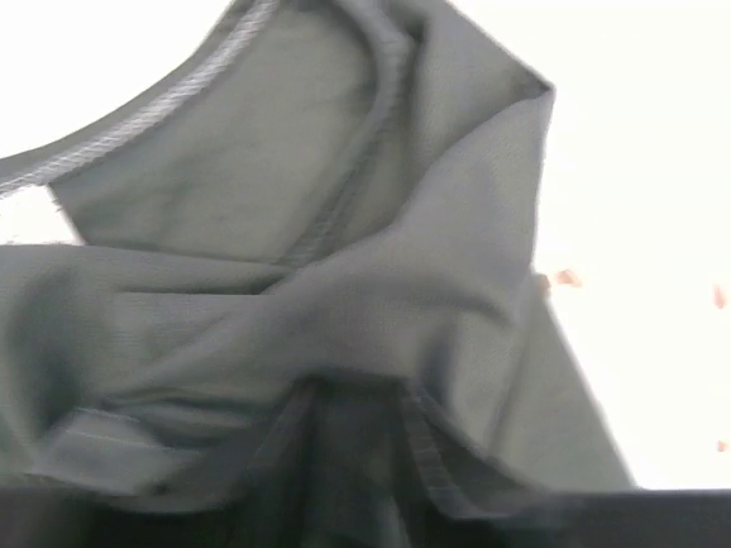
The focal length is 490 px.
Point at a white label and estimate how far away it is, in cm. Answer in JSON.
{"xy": [28, 215], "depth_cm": 13.7}
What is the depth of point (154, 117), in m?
0.137
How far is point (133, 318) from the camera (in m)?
0.143
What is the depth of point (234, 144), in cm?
14.5
